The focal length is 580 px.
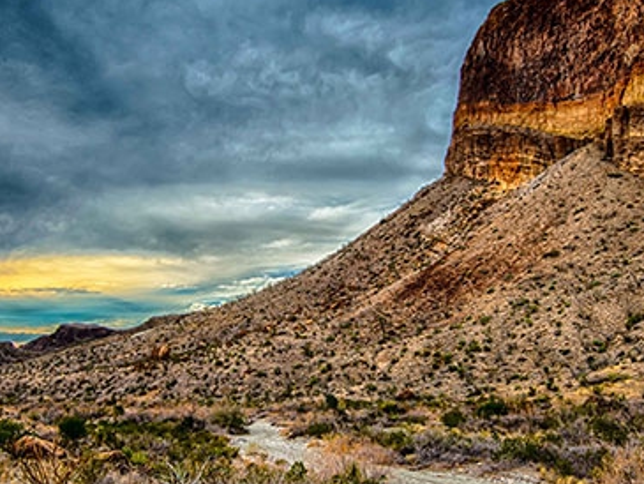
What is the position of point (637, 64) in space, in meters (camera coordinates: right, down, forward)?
(23.53, -13.18, 46.71)

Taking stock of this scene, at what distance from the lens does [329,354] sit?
38.0 meters

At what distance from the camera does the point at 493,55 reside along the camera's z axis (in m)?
64.5

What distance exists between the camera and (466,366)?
31.3 m

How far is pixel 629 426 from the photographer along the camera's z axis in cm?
1572

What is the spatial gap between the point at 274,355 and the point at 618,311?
20.5m

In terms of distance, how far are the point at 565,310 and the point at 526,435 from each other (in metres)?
19.1

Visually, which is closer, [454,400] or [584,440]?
[584,440]

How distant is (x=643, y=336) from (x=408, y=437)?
59.4 feet

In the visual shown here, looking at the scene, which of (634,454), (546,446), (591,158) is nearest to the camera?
(634,454)

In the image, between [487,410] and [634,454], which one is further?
[487,410]

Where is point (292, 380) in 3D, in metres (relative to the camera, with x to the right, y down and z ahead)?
(-1.97, 8.54, 35.14)

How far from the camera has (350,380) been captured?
109ft

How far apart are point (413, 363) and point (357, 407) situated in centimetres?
834

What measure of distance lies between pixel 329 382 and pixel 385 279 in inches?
656

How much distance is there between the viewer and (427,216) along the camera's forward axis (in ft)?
189

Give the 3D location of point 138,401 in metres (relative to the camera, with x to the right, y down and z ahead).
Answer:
(-10.82, 9.41, 32.93)

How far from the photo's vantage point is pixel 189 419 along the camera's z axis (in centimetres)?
2260

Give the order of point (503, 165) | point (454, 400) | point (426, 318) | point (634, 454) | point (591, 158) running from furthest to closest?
point (503, 165) → point (591, 158) → point (426, 318) → point (454, 400) → point (634, 454)

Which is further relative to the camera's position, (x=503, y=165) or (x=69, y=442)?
(x=503, y=165)

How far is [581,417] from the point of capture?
18.1m

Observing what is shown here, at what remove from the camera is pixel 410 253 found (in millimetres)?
52666

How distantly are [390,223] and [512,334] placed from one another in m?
28.7
